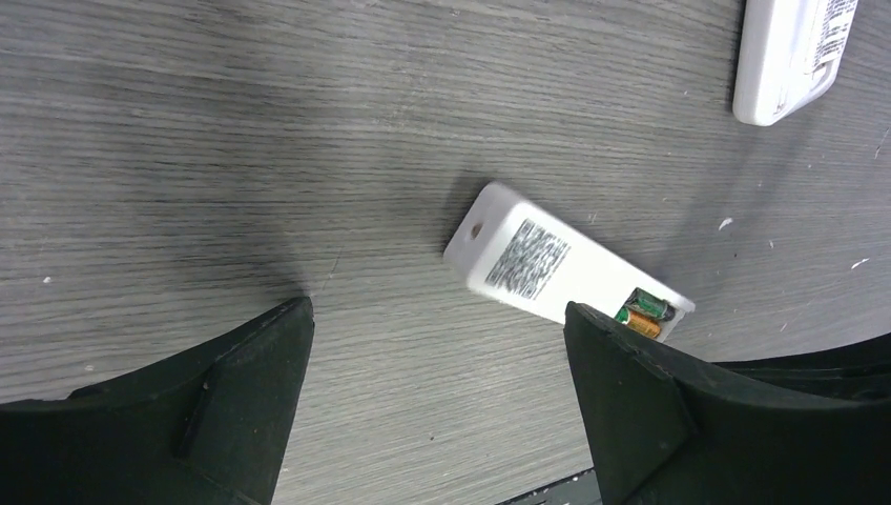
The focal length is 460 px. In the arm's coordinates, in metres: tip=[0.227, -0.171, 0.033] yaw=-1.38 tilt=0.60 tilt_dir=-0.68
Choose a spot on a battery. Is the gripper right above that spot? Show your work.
Battery: at (644, 304)
Going straight down, the gripper lands at: (409, 279)
Offset right in the picture ≈ 0.108 m
Offset up in the picture ≈ -0.033 m
Picture right, in the arm's axes = (cos(yaw), sin(yaw)) = (cos(-1.38), sin(-1.38)) = (0.190, -0.982)
Picture up, in the arm's axes = (-sin(yaw), cos(yaw)) = (0.982, 0.190)
Move = offset right × picture right + offset up × picture up = 0.108 × (0.190, -0.982) + (-0.033) × (0.982, 0.190) = (-0.012, -0.112) m
Target = tip + move = (0.227, -0.171) + (-0.012, -0.112) = (0.215, -0.283) m
Distance to move = √((-0.012)² + (-0.112)²) = 0.113 m
Lined up (within 0.02 m)? 0.113 ≥ 0.02, so no
